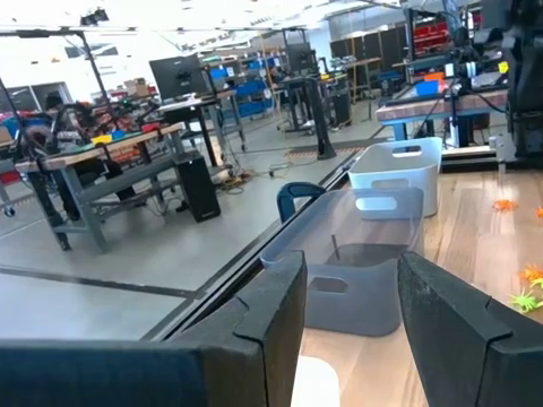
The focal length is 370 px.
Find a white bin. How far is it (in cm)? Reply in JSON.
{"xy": [408, 157], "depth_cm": 71.0}
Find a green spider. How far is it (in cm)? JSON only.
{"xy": [525, 303], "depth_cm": 34.6}
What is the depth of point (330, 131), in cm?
558.4
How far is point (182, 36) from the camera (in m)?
4.633
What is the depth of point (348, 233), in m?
0.544
